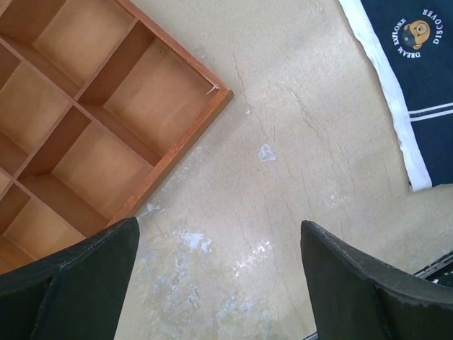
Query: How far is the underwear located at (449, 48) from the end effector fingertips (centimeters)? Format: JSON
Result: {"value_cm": 26.5}
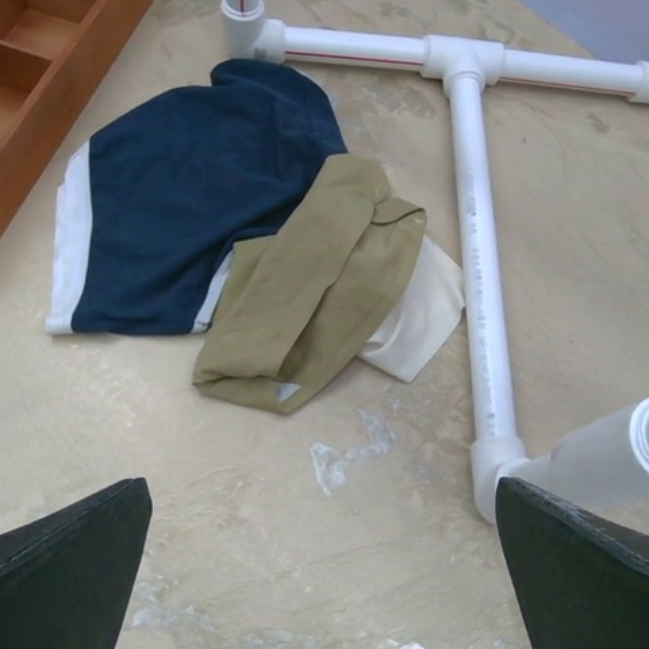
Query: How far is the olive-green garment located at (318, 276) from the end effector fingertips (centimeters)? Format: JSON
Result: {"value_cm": 24.7}
